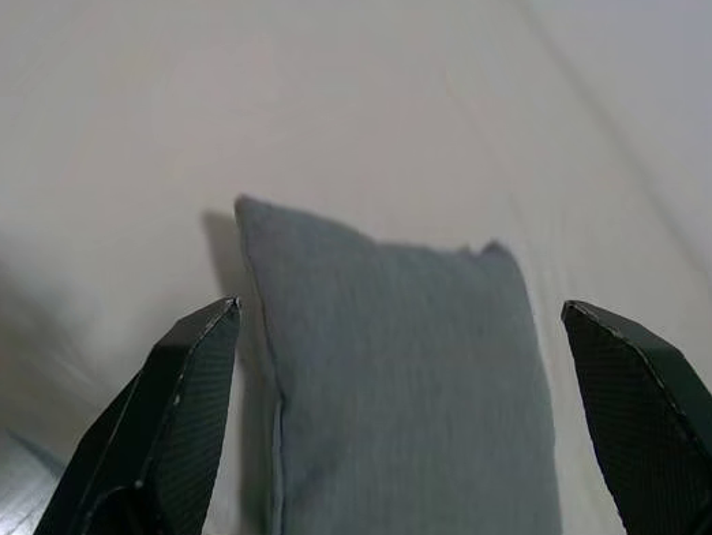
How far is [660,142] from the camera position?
82.5 centimetres

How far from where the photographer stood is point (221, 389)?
104mm

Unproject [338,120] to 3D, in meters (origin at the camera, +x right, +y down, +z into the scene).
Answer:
(-0.015, -0.124, 0.459)

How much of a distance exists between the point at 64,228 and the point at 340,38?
0.303 meters

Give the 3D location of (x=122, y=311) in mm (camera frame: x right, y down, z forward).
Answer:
(-135, 25, 319)

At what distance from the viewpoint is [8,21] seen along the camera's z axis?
1.084 ft

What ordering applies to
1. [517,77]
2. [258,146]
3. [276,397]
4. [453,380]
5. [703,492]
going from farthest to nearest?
[517,77], [258,146], [453,380], [276,397], [703,492]

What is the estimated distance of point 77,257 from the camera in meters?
0.313

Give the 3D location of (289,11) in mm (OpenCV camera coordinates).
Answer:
(-58, -223, 469)

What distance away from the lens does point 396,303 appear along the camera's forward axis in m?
0.328

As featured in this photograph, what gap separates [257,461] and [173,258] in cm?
13.4

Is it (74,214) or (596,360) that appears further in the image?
(74,214)

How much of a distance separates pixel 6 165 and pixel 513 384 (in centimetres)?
32.8

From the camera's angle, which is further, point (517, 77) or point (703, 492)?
point (517, 77)

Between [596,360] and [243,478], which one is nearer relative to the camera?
[596,360]

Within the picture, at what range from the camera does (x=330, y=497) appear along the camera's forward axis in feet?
0.922

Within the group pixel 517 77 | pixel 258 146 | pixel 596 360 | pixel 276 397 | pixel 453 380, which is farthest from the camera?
pixel 517 77

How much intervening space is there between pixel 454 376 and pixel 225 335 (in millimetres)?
248

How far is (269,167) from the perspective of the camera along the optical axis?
399 millimetres

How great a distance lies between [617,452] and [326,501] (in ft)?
0.706

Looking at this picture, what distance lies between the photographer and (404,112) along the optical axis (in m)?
0.515

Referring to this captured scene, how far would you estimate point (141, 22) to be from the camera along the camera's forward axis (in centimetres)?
38.1

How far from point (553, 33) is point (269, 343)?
722 millimetres
